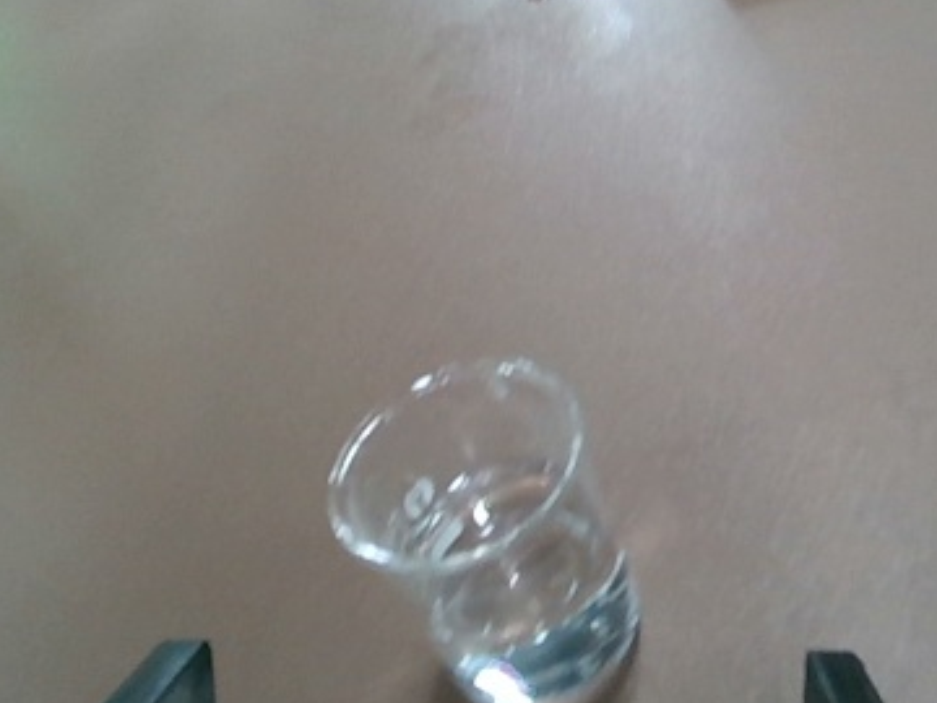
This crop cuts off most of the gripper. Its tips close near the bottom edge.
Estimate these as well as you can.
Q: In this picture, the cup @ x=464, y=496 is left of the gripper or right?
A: left
